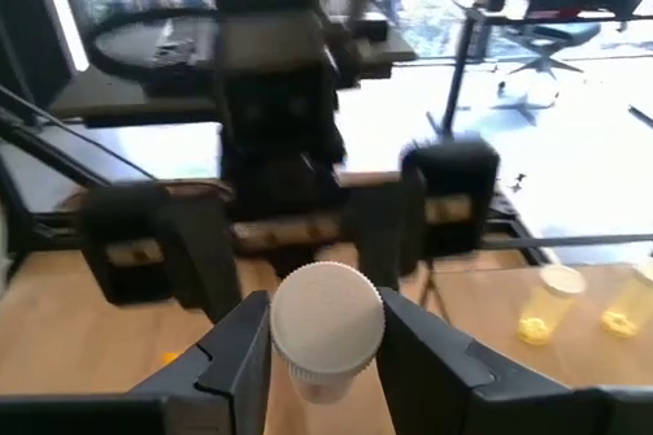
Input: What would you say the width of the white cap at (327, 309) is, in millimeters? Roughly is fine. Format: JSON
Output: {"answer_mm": 24}
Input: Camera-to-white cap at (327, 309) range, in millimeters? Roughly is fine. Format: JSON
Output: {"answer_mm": 90}
